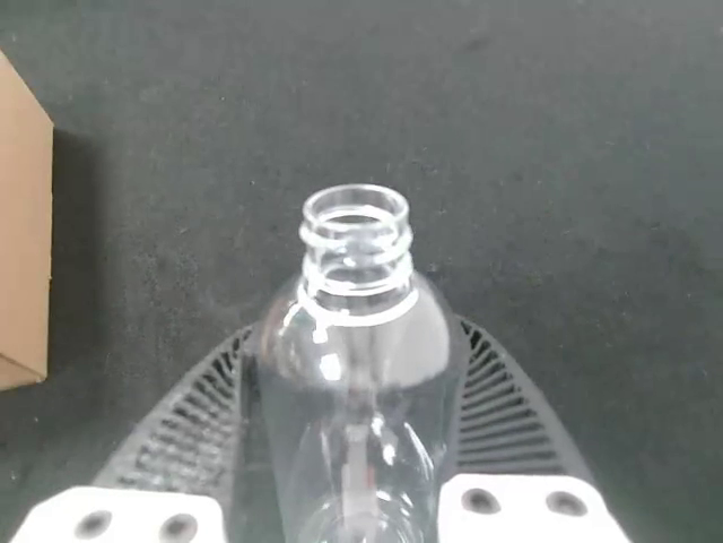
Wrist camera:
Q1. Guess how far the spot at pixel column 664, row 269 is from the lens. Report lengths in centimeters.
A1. Approx. 23.4 centimeters.

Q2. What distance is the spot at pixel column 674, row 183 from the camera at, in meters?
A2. Approx. 0.253 meters.

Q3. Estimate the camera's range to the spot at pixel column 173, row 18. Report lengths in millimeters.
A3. Approx. 330 millimeters.

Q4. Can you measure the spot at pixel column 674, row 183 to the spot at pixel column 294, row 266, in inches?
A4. Approx. 7.5 inches.

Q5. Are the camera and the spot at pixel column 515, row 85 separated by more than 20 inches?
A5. No.

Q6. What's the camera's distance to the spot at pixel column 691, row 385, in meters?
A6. Approx. 0.211 meters.

